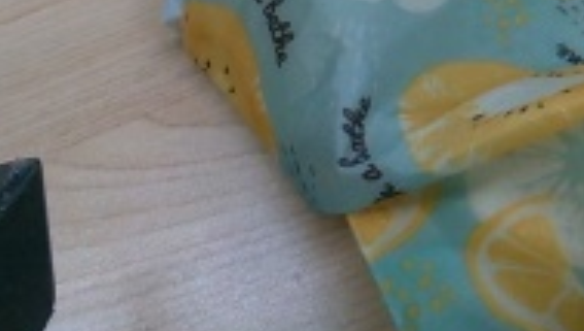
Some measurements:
### Depth reading at the spot at pixel (168, 116)?
15.4 centimeters.

### Is the spot at pixel (23, 13) more remote from the camera than the spot at pixel (335, 81)? Reply YES or NO.
YES.

### what depth is the spot at pixel (143, 298) at
14.1 centimeters.

### what is distance of the spot at pixel (196, 187) to the camera
14.9 centimeters.

### Of the two, the spot at pixel (41, 10) and the spot at pixel (369, 205), which one is farther back?
The spot at pixel (41, 10).

### Estimate the true distance between the spot at pixel (196, 187) and the spot at pixel (41, 10).
6.0 centimeters.

### The spot at pixel (23, 13) to the spot at pixel (143, 298), how far?
7.6 centimeters.

